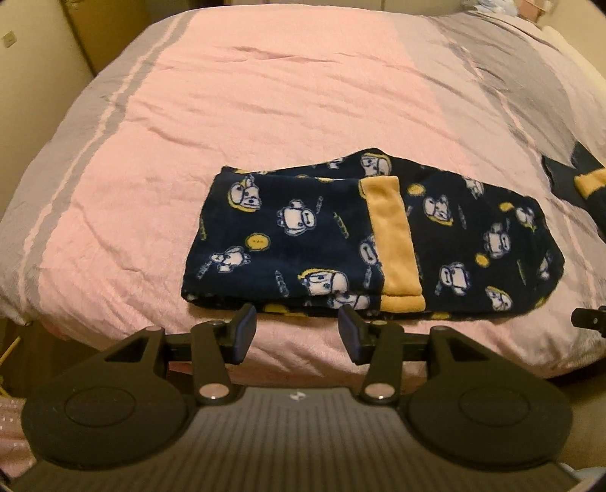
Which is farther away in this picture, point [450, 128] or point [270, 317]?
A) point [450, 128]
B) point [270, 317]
A
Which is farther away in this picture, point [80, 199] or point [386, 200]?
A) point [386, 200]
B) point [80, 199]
B
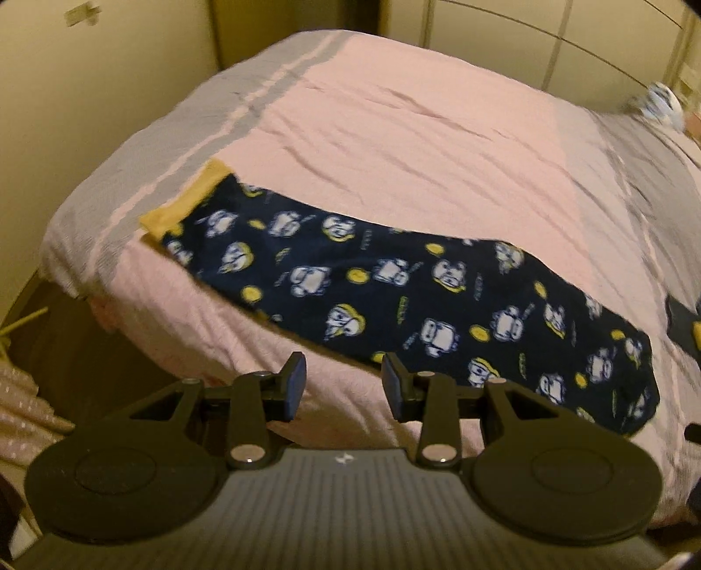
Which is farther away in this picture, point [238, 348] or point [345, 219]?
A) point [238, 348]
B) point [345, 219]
B
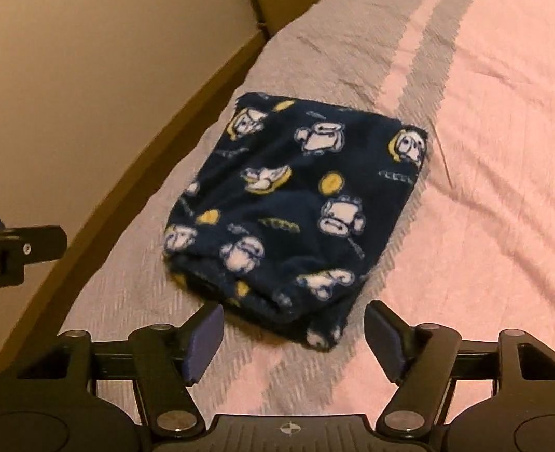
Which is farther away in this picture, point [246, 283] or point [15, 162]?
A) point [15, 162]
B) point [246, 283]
A
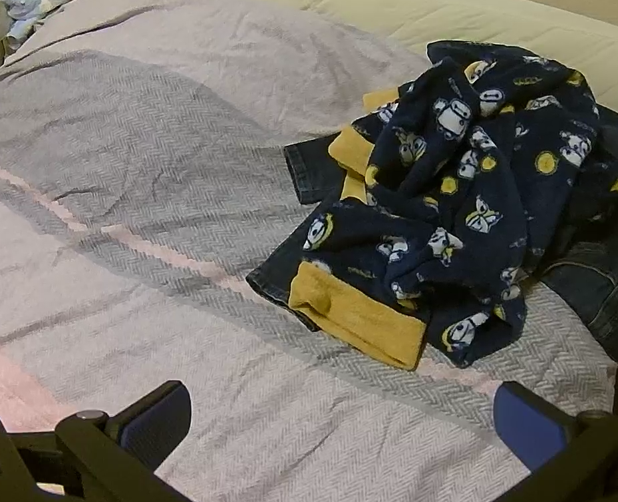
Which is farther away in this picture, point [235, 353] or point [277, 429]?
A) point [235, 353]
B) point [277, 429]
A
